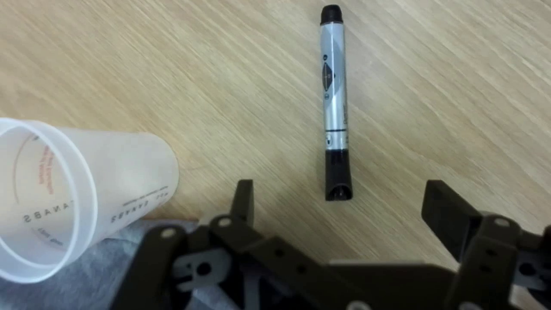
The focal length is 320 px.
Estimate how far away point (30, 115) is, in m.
0.302
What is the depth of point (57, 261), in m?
0.191
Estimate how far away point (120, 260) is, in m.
0.278
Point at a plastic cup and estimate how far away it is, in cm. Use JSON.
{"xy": [87, 179], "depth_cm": 17.0}
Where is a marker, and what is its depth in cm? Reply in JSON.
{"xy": [333, 68], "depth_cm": 21.1}
